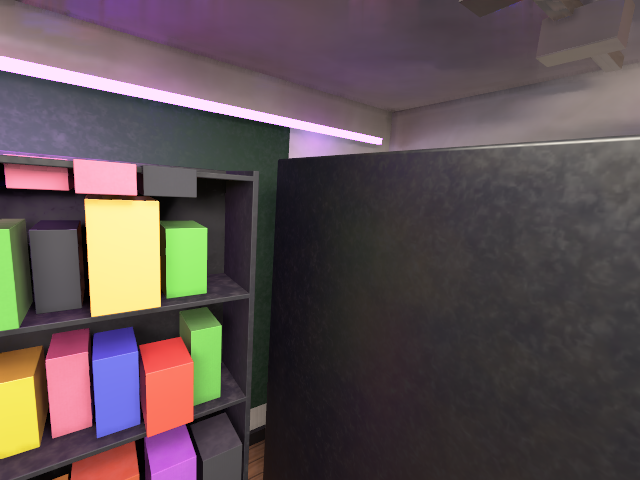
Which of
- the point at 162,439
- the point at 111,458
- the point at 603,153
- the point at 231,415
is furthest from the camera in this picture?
the point at 231,415

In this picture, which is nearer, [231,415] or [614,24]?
[614,24]

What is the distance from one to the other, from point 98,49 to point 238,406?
2.109m

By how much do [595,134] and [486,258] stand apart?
162.4cm

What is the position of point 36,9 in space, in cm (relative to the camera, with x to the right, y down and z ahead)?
(-141.4, -115.0, 153.2)

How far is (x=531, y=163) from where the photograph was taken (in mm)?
775

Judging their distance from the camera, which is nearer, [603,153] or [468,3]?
[603,153]

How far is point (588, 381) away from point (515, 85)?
6.911 feet

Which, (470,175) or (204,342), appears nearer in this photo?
(470,175)

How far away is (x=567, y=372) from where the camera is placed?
0.731m

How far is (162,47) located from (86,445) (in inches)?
82.24

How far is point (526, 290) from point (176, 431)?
5.387ft

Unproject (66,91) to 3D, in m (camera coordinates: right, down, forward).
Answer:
(-1.352, -0.792, 1.637)

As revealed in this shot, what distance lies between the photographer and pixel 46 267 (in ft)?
3.622

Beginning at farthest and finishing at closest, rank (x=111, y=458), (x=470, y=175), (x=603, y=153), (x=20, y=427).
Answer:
1. (x=111, y=458)
2. (x=20, y=427)
3. (x=470, y=175)
4. (x=603, y=153)

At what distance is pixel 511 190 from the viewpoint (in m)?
0.815

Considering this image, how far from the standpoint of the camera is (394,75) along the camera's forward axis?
208.7cm

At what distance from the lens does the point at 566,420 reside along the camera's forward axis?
2.417ft

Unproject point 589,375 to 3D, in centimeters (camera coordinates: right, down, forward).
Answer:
(61.3, 30.8, 69.8)

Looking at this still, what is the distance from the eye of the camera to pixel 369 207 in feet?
4.097

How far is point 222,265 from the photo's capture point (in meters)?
1.781

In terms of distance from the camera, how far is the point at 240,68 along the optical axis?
214.0cm

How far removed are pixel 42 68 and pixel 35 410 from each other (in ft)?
4.931
